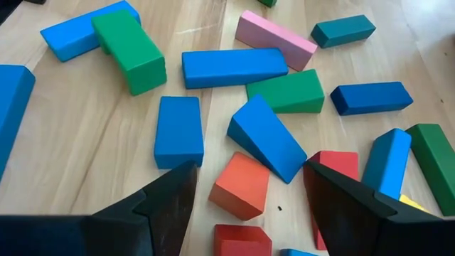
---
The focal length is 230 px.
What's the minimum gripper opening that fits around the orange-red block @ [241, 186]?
~1.1 inches.
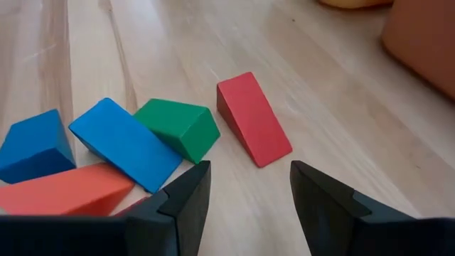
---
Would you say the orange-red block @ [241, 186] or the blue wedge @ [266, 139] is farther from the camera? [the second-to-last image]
The blue wedge.
